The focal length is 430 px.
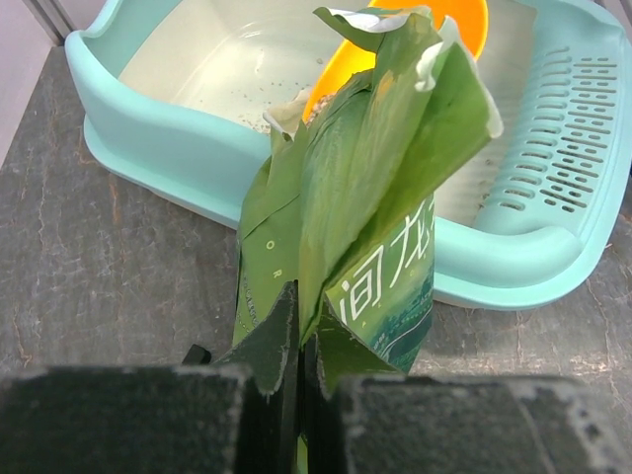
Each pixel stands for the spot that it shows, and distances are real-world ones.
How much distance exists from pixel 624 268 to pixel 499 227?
177 millimetres

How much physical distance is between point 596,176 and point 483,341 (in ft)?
0.523

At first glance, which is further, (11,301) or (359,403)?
(11,301)

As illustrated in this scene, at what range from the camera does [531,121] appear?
14.01 inches

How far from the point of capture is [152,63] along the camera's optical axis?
1.509ft

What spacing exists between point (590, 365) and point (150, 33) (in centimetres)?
52.6

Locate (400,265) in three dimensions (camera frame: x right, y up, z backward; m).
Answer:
(0.041, -0.014, -0.211)

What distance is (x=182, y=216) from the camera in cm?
45.3

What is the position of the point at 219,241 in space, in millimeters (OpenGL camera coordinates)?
(-99, -5, -436)

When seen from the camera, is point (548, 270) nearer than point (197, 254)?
Yes

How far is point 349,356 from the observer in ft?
0.279

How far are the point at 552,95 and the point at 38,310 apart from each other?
51.8cm

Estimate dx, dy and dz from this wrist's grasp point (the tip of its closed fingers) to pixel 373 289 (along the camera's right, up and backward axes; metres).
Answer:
(0.031, -0.005, -0.047)

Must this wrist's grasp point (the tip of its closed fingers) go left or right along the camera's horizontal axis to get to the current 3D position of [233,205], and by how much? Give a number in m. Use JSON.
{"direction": "left", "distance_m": 0.062}

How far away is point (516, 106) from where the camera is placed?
421 millimetres

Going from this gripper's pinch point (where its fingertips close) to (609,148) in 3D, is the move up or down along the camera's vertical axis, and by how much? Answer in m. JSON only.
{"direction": "up", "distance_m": 0.086}

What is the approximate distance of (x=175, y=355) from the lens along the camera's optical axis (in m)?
0.387

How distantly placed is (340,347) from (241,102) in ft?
1.550

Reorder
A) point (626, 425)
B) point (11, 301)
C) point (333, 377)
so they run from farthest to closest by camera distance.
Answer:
point (11, 301) → point (626, 425) → point (333, 377)

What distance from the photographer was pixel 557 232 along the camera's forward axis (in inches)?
11.13

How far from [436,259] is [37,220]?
43.1 cm

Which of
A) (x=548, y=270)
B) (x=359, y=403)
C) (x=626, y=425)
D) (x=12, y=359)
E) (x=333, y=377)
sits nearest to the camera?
(x=359, y=403)

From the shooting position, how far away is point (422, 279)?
235 mm

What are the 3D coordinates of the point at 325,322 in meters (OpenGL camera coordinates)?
(0.002, -0.021, -0.106)

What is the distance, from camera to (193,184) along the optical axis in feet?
1.132

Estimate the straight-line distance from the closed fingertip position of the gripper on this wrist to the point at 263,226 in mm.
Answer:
43

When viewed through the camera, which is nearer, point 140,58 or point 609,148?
point 609,148
